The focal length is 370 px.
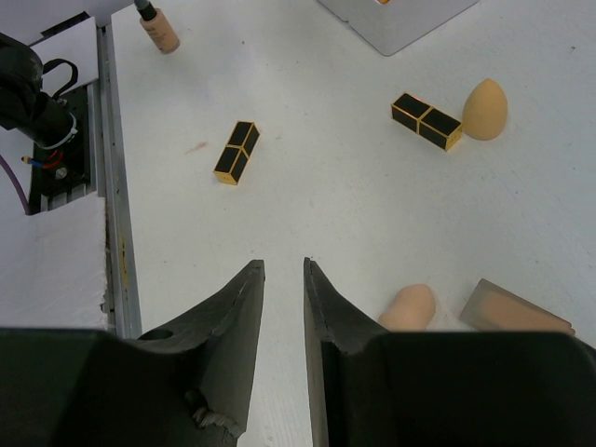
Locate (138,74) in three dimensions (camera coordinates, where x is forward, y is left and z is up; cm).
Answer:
(56.7, 25.1, 24.3)

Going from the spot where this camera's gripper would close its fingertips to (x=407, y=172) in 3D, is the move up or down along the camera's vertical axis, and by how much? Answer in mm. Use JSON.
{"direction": "up", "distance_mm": 74}

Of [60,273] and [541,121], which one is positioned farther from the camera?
[60,273]

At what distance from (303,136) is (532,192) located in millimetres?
241

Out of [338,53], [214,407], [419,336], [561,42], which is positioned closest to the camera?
[419,336]

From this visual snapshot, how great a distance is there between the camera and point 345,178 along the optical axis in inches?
15.23

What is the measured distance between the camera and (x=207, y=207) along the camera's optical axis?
41.8cm

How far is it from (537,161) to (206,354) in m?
0.380

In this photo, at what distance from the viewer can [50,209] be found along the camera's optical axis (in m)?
0.486

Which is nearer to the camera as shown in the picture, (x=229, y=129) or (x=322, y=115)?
(x=322, y=115)

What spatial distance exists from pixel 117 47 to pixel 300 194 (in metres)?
0.468

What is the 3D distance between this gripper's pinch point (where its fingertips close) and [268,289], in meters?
0.212

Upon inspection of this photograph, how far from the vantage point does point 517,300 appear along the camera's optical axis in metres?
0.269

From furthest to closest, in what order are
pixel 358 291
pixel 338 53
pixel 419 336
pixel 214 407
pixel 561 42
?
pixel 338 53 → pixel 561 42 → pixel 358 291 → pixel 214 407 → pixel 419 336

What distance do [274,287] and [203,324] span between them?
0.899 ft

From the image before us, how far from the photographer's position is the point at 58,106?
0.499 m

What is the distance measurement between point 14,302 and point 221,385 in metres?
0.489

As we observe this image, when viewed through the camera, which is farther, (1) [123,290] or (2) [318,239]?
(1) [123,290]

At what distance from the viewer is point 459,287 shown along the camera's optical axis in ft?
1.021

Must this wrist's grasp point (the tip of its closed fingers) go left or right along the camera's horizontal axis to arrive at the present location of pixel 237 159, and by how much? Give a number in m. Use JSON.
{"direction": "left", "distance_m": 0.063}

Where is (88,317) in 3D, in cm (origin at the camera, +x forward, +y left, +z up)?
(39.2, 22.8, -9.6)

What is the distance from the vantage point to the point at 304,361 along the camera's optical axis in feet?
1.043

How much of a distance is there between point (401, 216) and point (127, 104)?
439 mm

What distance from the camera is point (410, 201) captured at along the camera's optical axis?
0.357 metres

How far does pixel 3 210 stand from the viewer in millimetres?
511

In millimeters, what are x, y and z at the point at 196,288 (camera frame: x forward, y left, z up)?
(376, 105, -61)

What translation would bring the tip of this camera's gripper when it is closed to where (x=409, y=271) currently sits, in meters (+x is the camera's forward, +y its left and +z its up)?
(0.179, -0.106, -0.022)
